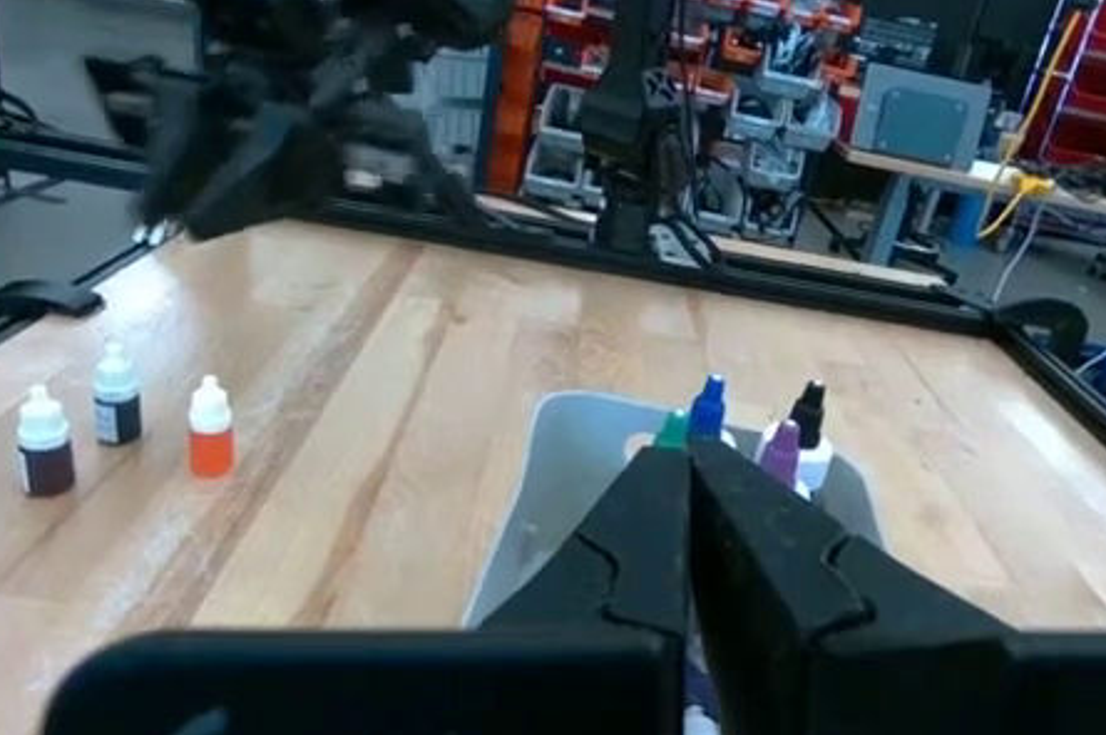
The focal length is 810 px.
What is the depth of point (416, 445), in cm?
43.0
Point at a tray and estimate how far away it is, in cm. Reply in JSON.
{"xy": [587, 425], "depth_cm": 33.9}
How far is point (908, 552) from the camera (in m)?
0.425
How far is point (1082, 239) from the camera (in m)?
4.090
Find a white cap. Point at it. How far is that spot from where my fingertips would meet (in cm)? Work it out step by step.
Where the fingertips would meet: at (684, 465), depth ≈ 10.9 cm
White cap: at (41, 430), depth ≈ 33.3 cm
Ahead = object depth - fingertip depth = 33.3 - 10.9 = 22.4 cm
Right of the fingertips ≈ -24.6 cm
Down from the fingertips ≈ 2.4 cm
Straight-line distance = √(ahead² + right² + down²) = √(22.4² + (-24.6)² + 2.4²) = 33.4 cm
